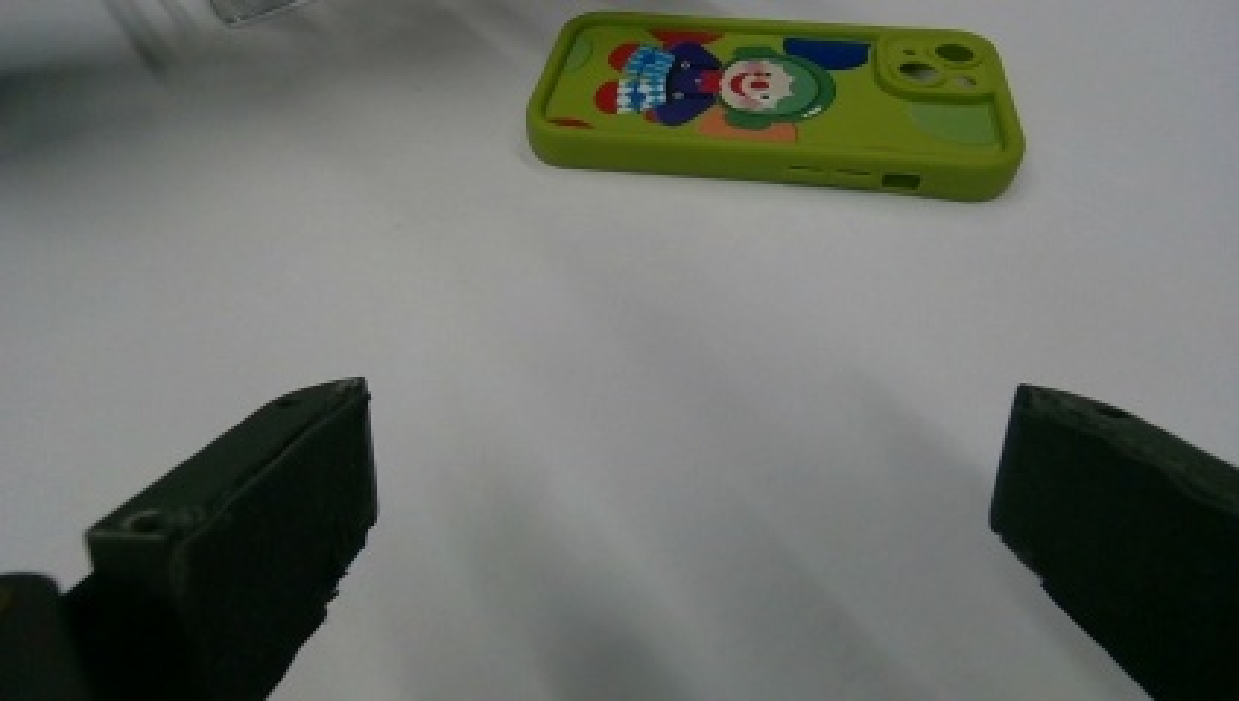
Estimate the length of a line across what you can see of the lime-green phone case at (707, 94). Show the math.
True size ≈ 14.9 cm
Edges: (541, 81), (1016, 119)
Apparent size = √((1016 − 541)² + (119 − 81)²) = 477 px
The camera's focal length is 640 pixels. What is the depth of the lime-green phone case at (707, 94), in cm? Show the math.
Depth = focal length × true size ÷ apparent size = 640 × 14.9 ÷ 477 = 20.0 cm
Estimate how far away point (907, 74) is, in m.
0.207
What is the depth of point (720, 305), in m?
0.170
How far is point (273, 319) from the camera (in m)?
0.177
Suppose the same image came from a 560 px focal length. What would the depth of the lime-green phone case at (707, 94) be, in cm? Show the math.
Depth = focal length × true size ÷ apparent size = 560 × 14.9 ÷ 477 = 17.5 cm
